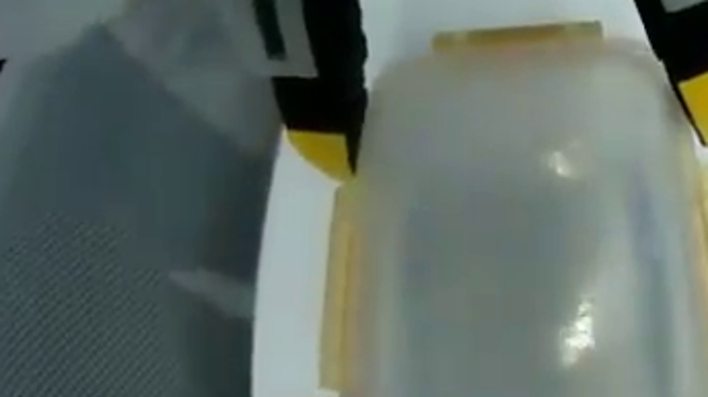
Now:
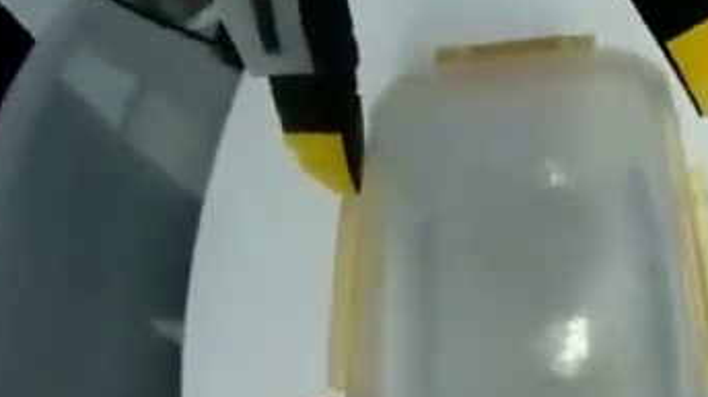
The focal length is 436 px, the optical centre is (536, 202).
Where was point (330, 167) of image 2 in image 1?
moved
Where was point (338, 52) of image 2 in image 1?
on the gripper
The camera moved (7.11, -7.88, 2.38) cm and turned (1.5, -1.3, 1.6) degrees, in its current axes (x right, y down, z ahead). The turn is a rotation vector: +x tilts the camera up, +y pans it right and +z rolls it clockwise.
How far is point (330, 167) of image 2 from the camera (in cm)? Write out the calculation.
Match in image 1: it moved, so can't triangulate
Depth: about 13.6 cm
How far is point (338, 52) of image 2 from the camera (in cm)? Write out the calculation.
Match in image 1: it moves with the camera, so can't triangulate
Depth: about 10.7 cm
